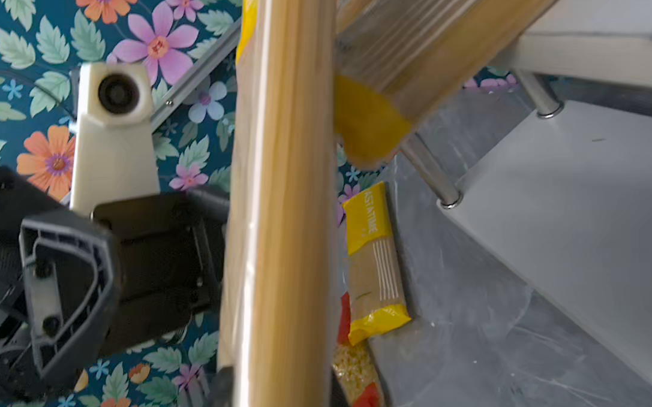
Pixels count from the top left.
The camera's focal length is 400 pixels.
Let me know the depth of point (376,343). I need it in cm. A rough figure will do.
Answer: 57 centimeters
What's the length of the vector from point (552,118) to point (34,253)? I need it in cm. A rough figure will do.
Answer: 56 centimeters
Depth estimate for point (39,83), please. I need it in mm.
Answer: 583 millimeters
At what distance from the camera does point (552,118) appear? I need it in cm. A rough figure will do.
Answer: 53 centimeters
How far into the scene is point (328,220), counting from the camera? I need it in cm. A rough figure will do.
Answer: 8 centimeters
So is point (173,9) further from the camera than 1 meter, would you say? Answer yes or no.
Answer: no
